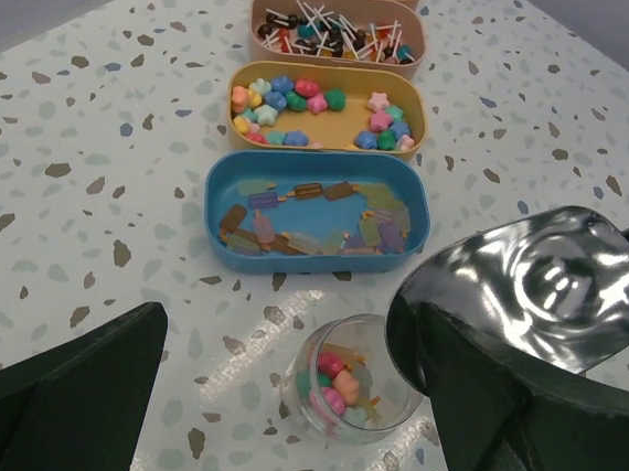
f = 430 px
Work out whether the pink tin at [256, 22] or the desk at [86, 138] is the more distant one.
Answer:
pink tin
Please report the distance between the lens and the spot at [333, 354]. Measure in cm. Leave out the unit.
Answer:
32.7
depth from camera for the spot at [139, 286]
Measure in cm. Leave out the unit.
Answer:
35.1
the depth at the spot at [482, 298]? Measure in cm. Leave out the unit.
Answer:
15.9
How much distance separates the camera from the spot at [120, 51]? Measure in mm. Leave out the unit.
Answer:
450
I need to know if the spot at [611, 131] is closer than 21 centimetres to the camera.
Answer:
No
